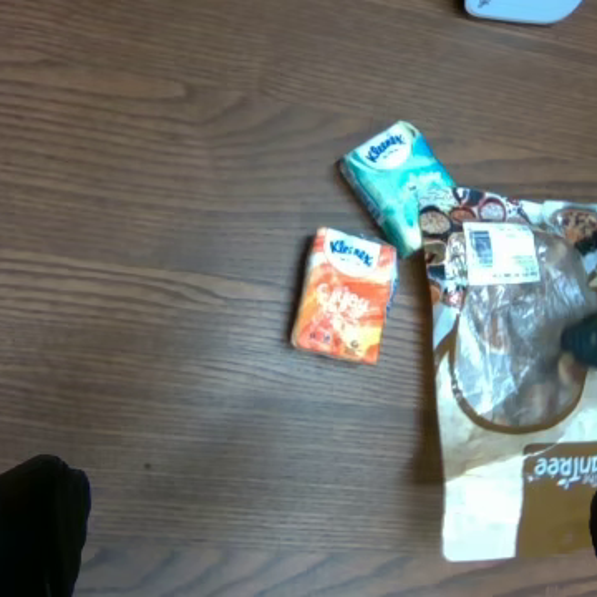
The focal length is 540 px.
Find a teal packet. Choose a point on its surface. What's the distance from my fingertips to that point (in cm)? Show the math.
Where the fingertips would meet: at (330, 491), depth: about 9.5 cm
Teal packet: at (393, 171), depth: about 33.8 cm
Forward = object depth - fingertip depth = 33.8 - 9.5 = 24.3 cm
Right of the fingertips: about 3.7 cm
Down from the fingertips: about -11.4 cm
Straight-line distance = sqrt(forward^2 + right^2 + down^2) = sqrt(24.3^2 + 3.7^2 + (-11.4)^2) = 27.1 cm
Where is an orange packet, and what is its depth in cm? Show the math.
Pixel: (350, 279)
Edge pixels: (332, 355), (360, 237)
Size in pixels = sqrt((360 - 332)^2 + (355 - 237)^2) = 121 px
Real size: about 7.2 cm
Depth = focal length * real size / size in pixels = 540 * 7.2 / 121 = 32.1 cm
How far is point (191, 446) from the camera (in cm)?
31.6
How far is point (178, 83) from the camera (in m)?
0.342
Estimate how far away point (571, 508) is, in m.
0.311
